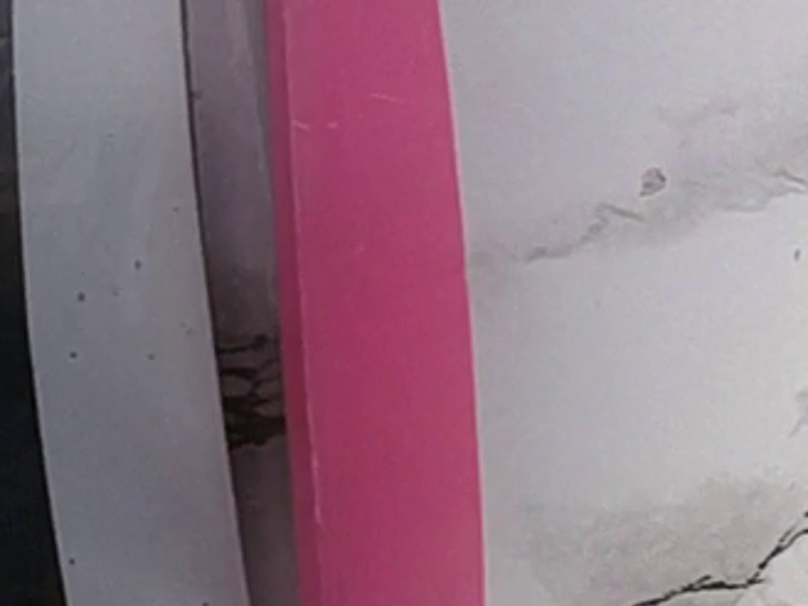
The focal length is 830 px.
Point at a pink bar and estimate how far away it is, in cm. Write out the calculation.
Pixel: (378, 343)
Endpoints: (288, 373), (472, 361)
Span in pixels = sqrt((472 - 288)^2 + (373 - 361)^2) = 184 px
Physical span ≈ 2.3 cm
Depth = focal length * physical span / span in pixels = 830 * 2.3 / 184 = 10.4 cm
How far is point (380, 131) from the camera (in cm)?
10.2
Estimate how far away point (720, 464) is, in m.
0.132
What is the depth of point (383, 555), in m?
0.099
